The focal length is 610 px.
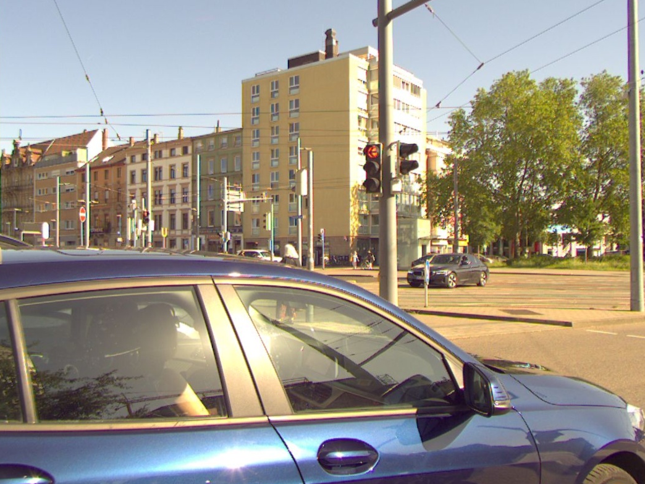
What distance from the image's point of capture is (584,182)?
68143 mm

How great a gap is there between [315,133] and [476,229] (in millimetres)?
20791

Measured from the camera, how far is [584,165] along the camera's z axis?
77.6 m

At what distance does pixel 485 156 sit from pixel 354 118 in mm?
14858

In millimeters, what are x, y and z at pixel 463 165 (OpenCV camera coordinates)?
(14823, -7949, 69155)

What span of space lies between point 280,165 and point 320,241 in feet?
34.2

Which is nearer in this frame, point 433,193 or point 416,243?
point 416,243

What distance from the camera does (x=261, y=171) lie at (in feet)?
248

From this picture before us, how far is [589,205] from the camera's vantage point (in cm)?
6848

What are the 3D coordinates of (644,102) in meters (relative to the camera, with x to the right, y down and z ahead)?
(33.58, -14.27, 71.51)

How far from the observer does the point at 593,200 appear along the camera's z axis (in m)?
68.9

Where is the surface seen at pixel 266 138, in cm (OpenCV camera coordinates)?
(-698, -1223, 7515)

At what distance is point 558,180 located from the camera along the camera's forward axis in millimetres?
65664

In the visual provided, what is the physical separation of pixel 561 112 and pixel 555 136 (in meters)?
3.74

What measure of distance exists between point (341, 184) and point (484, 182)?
15709mm

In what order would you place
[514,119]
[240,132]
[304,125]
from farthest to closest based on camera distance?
[240,132]
[304,125]
[514,119]

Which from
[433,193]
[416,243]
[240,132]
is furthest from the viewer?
[240,132]

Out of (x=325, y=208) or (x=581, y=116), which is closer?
(x=325, y=208)

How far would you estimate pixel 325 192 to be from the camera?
70588mm

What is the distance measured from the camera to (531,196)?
6692 centimetres

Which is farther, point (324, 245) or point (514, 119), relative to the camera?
point (324, 245)

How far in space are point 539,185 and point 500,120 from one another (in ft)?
46.8

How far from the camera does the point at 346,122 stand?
69.4m
